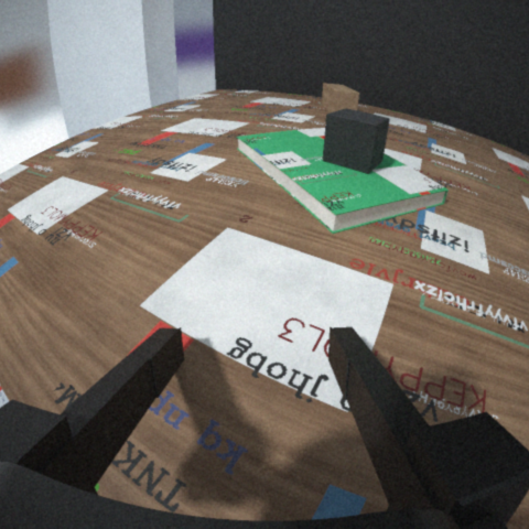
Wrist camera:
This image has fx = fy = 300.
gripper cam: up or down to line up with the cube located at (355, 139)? up
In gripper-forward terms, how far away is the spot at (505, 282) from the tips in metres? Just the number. 0.053
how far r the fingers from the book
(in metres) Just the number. 0.172
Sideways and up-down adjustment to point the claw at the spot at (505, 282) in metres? 0.190 right and 0.018 up
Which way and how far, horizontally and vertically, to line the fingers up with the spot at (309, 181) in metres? 0.040 right and 0.097 up
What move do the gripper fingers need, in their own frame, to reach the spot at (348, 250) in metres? 0.062 right, 0.039 up and 0.079 forward
